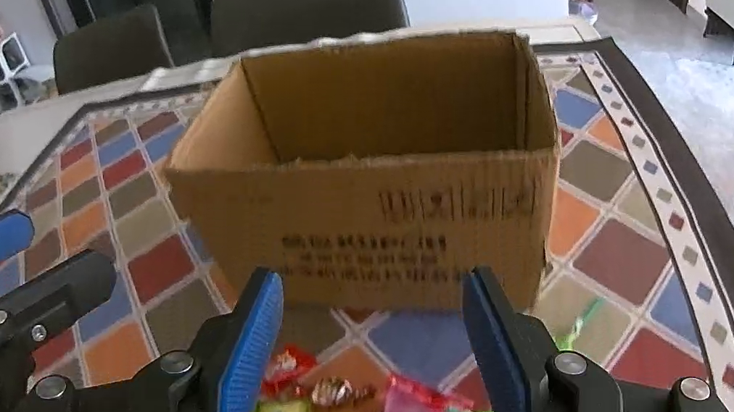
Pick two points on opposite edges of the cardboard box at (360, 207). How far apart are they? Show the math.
Actual size ~ 19.9 cm
Edge pixels: (359, 44), (362, 307)
Size in pixels = sqrt((362 - 359)**2 + (307 - 44)**2) = 263 px
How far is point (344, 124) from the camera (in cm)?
38.6
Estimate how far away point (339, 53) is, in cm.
34.4
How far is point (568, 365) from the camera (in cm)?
7.4
